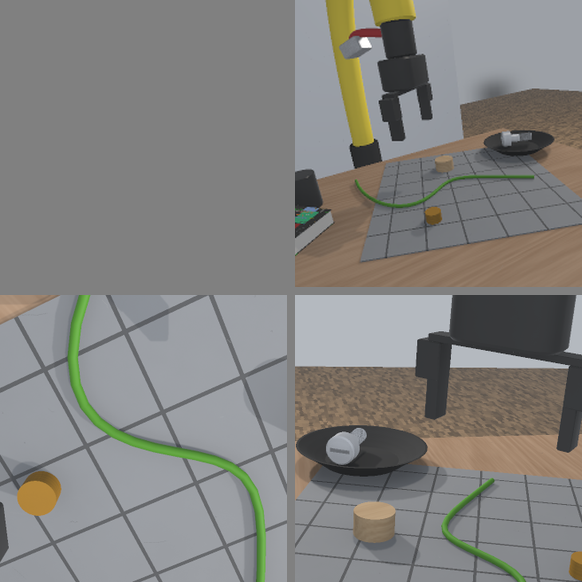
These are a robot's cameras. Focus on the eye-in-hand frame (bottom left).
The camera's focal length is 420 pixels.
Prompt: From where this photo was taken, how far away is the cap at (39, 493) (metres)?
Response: The depth is 0.276 metres.

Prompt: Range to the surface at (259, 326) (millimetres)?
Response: It's about 255 millimetres away.

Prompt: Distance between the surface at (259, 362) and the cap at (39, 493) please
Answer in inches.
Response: Best guess: 6.5 inches.

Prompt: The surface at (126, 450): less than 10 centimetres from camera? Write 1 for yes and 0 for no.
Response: 0

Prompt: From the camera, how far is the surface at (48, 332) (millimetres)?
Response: It's about 259 millimetres away.

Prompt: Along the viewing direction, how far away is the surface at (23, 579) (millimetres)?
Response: Close to 317 millimetres.

